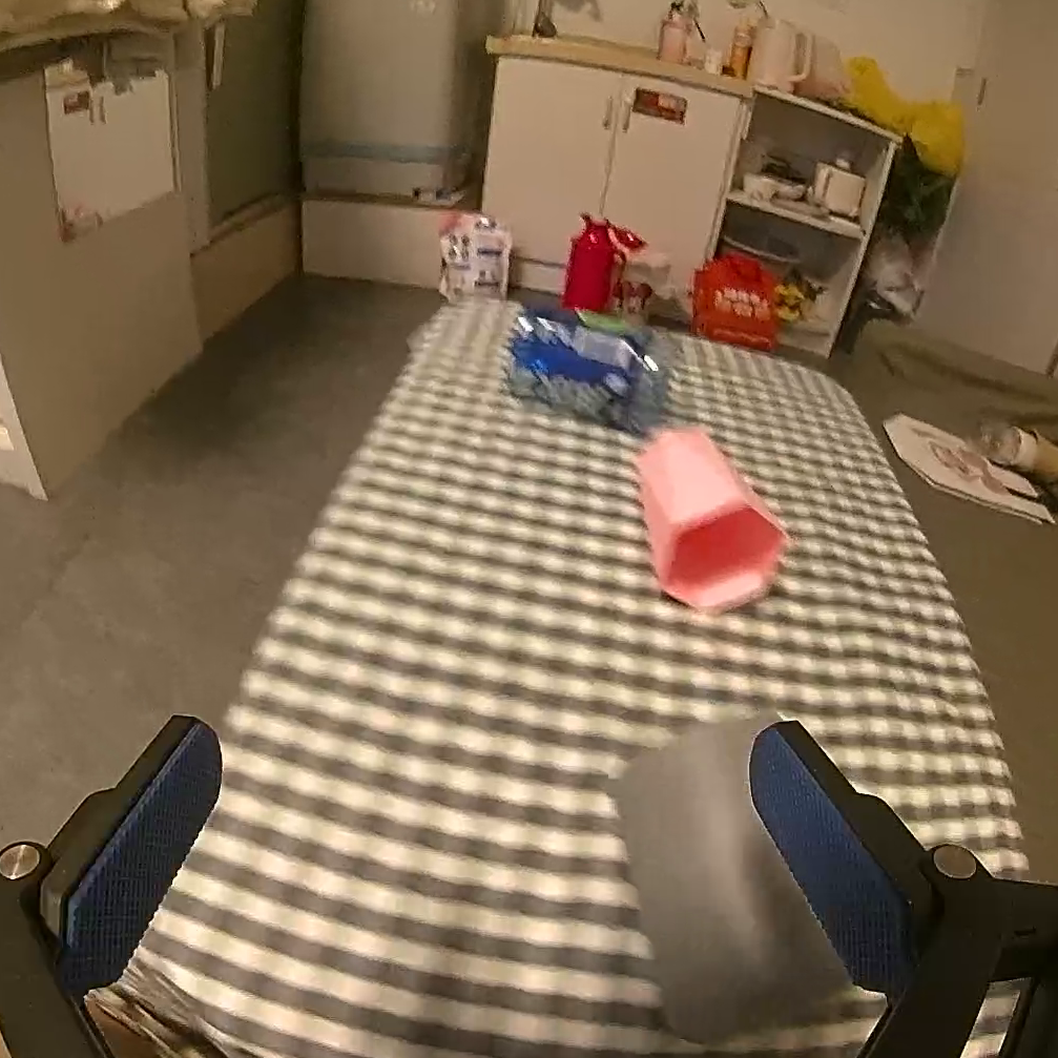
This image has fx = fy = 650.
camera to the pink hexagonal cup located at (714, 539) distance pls about 0.301 metres
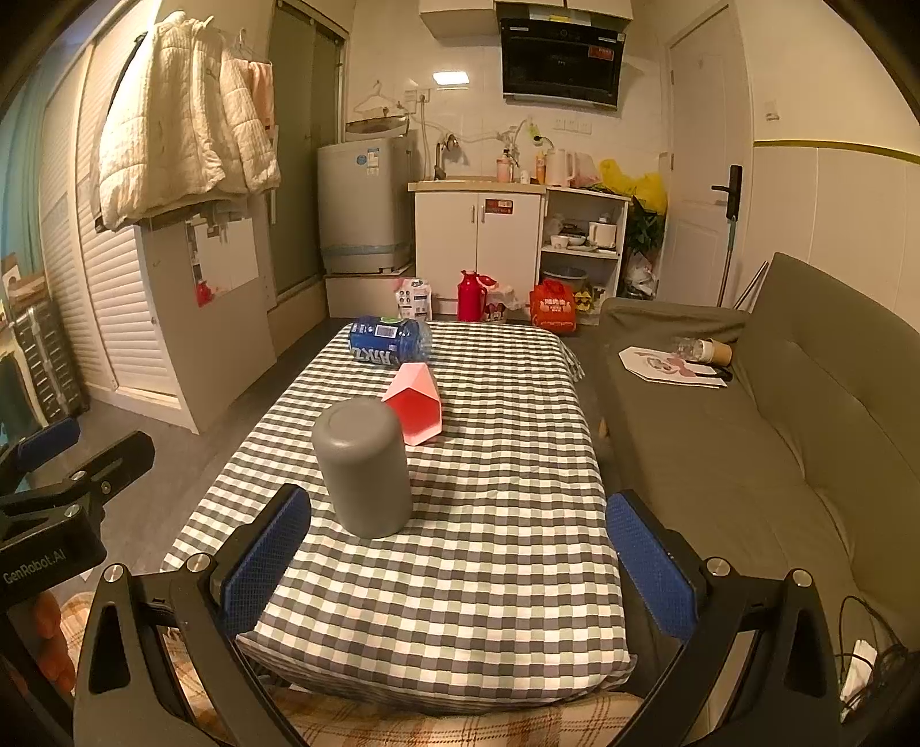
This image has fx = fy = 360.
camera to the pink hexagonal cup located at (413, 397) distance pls about 0.352 metres
